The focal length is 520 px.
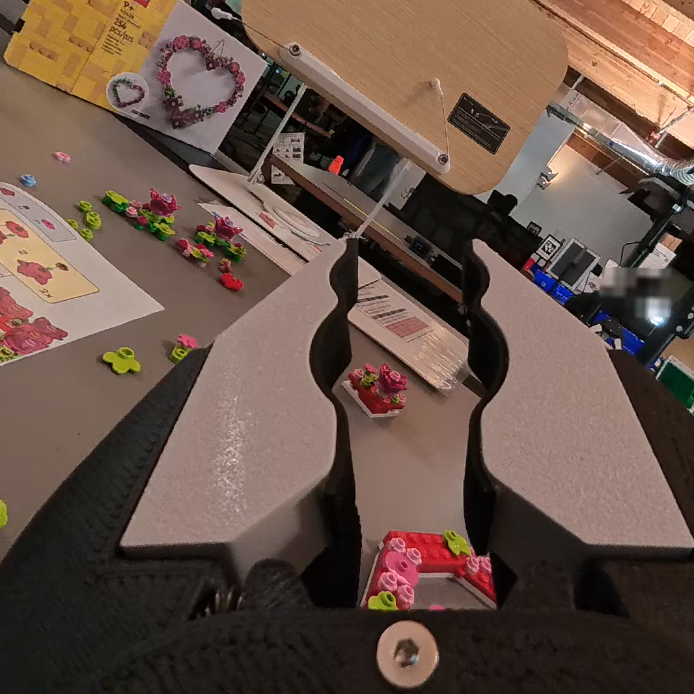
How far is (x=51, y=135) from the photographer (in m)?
0.427

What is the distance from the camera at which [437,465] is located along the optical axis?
342 mm

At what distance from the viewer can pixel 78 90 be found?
0.545 m

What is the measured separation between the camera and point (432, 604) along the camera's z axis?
0.235 meters

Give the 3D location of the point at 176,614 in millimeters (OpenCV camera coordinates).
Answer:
(-18, 28, 63)

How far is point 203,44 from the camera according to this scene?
583 mm

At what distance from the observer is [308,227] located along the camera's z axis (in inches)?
25.10

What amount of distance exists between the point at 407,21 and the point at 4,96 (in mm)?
386

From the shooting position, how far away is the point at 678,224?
4.836 feet

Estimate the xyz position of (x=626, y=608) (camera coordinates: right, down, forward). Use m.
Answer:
(0.031, 0.028, 0.057)

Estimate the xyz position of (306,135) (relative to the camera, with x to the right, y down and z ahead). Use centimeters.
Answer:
(-31.5, -184.6, 441.4)

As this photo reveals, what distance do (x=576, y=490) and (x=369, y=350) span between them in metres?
0.375

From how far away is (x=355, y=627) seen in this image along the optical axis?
0.056 m

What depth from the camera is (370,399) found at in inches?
13.54
